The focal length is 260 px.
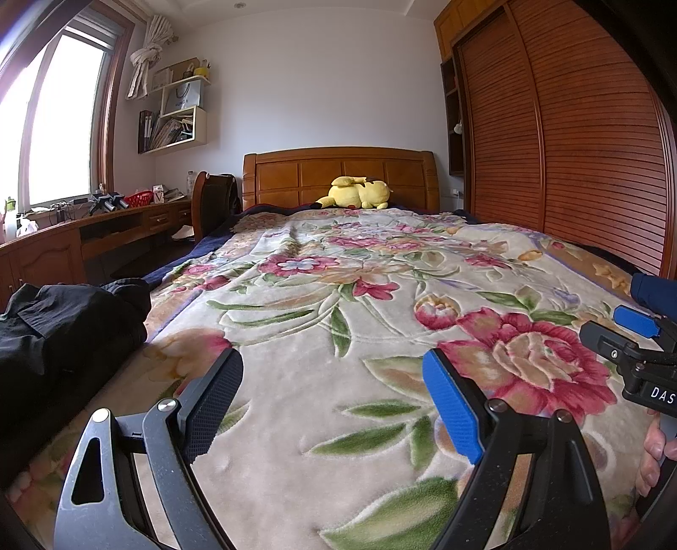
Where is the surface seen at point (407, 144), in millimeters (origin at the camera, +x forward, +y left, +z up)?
(1738, -580, 1075)

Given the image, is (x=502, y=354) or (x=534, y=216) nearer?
(x=502, y=354)

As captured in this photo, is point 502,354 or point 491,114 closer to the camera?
point 502,354

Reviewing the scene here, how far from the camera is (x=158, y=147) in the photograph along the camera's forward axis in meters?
1.44

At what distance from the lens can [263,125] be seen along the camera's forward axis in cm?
164.4

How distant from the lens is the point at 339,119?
166.7 centimetres

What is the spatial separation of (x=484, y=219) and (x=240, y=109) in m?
1.89

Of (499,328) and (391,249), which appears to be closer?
(499,328)

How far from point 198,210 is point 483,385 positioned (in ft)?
4.03

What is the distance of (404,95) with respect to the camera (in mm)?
1597

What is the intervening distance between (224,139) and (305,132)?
0.62m

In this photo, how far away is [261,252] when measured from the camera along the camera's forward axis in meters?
0.81

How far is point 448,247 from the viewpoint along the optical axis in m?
0.81

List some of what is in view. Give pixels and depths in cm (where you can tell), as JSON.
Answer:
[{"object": "yellow plush toy", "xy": [358, 193], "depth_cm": 154.0}, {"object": "black garment", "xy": [63, 321]}, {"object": "floral blanket", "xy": [338, 296], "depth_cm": 47.1}]

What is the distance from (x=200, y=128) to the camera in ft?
4.96

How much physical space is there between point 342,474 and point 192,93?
7.187 feet

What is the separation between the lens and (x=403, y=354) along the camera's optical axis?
0.30m

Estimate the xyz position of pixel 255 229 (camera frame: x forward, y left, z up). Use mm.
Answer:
(1281, 390, 286)
